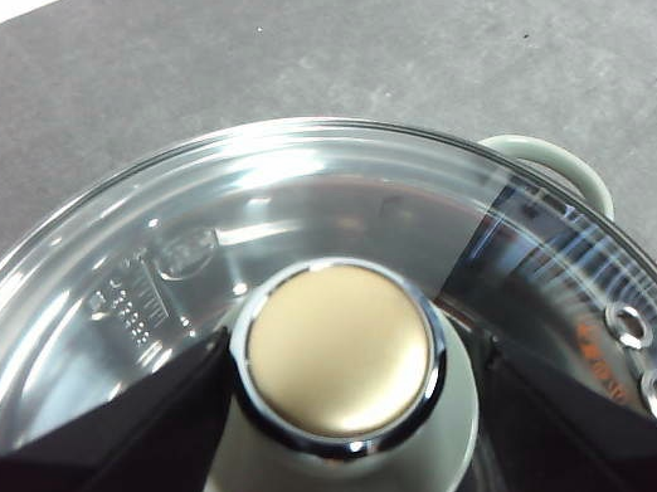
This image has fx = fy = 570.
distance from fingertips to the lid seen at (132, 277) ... 4.4 inches
